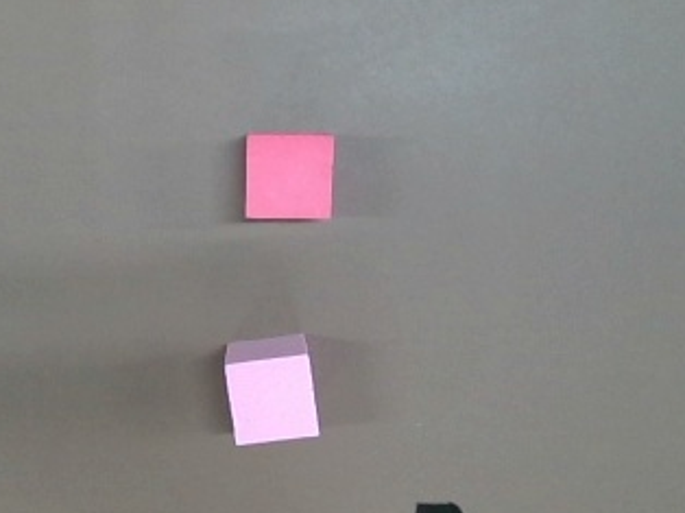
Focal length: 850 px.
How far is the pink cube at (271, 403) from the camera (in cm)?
61.9
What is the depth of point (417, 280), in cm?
64.5
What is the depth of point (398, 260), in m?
0.644
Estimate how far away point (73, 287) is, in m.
0.661
